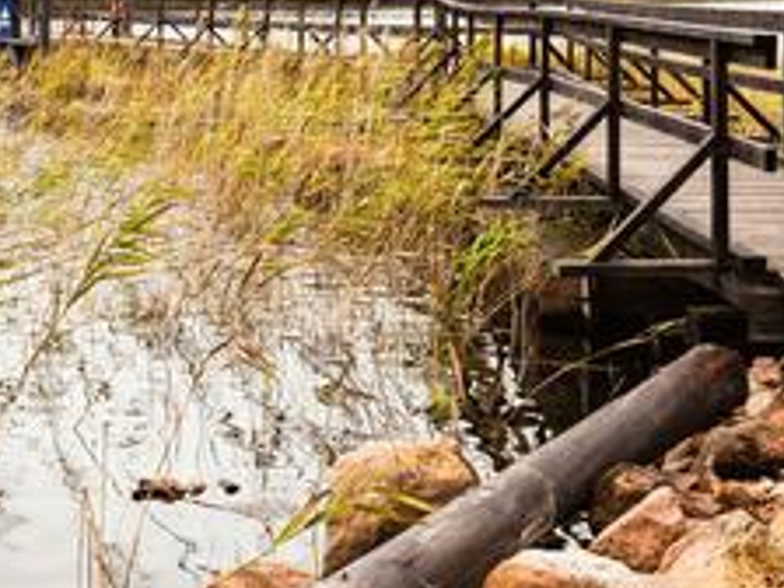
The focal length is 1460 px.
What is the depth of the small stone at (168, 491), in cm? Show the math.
Endpoints: (132, 487), (205, 491)
True size ≈ 33.0 cm
Size in the image = √((205 − 132)² + (491 − 487)²) = 73 px
Depth = focal length × true size ÷ size in the image = 1460 × 33.0 ÷ 73 = 660.0 cm
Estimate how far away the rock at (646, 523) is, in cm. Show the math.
Endpoints: (603, 556), (671, 487)
True size ≈ 32.8 cm
Size in the image = √((671 − 603)² + (556 − 487)²) = 97 px
Depth = focal length × true size ÷ size in the image = 1460 × 32.8 ÷ 97 = 493.7 cm
